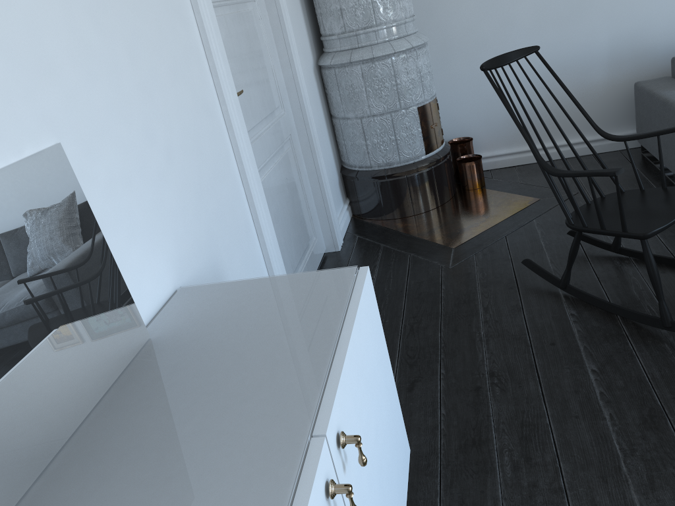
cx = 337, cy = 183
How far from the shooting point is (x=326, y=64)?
355 cm

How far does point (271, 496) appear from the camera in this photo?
849 cm

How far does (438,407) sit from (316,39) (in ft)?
8.22

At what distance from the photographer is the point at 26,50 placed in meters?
1.21

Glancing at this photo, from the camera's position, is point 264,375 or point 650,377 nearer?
point 650,377

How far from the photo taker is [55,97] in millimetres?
1278

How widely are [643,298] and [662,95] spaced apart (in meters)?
1.48

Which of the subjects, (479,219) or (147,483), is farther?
(147,483)

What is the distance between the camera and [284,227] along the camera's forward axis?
9.12 feet

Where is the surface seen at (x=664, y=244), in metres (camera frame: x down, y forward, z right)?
(0.29, 2.72, 1.53)

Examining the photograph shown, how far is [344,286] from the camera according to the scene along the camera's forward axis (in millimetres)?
10630

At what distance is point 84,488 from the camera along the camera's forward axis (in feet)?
27.2

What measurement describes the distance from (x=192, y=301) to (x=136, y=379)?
63.8 inches

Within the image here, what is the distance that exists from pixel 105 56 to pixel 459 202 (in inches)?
105

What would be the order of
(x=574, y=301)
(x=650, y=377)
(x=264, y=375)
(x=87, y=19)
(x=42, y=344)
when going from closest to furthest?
(x=42, y=344) < (x=87, y=19) < (x=650, y=377) < (x=574, y=301) < (x=264, y=375)

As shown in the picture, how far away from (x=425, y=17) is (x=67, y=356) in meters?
3.34

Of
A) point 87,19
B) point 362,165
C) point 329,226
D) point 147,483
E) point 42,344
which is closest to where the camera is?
point 42,344

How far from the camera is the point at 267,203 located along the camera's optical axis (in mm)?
2605

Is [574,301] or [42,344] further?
[574,301]

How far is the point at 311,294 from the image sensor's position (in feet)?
34.8

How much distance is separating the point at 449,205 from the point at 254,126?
1.61 metres

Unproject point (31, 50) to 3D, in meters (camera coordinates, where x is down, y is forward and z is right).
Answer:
(-0.28, 1.23, -0.65)

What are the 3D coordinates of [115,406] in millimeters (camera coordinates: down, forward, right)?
(3517, 9177, -3517)
